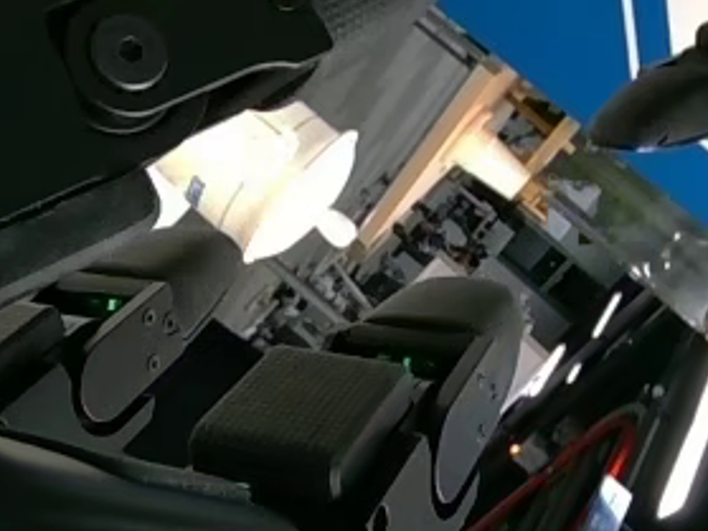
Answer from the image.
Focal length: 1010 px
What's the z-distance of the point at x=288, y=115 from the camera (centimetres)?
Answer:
Estimated at 53.0 cm.
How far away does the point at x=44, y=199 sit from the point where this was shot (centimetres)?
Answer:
About 7.9 cm from the camera.
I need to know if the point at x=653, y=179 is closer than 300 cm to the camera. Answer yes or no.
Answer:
yes
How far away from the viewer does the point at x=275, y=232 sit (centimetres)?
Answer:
About 54.2 cm.
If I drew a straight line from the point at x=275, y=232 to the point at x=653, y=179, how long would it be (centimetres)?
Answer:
Around 78.3 cm.
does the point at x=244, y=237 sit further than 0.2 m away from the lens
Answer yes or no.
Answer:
yes
